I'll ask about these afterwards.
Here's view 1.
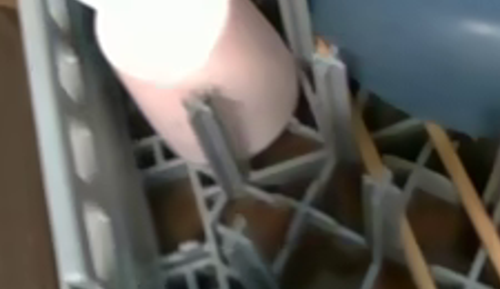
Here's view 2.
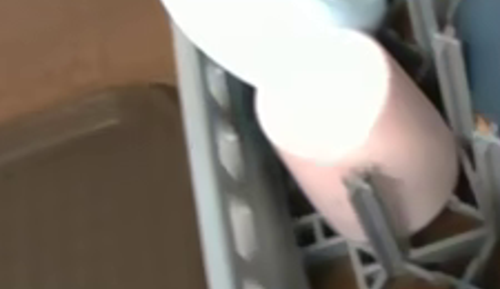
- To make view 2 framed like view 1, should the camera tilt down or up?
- Down.
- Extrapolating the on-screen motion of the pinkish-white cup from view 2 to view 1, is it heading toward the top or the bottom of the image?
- The top.
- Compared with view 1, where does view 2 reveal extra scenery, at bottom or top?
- Top.
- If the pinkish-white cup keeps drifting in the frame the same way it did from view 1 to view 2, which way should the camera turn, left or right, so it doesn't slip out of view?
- Right.
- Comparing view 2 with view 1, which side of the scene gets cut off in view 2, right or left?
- Right.
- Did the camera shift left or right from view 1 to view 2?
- Left.
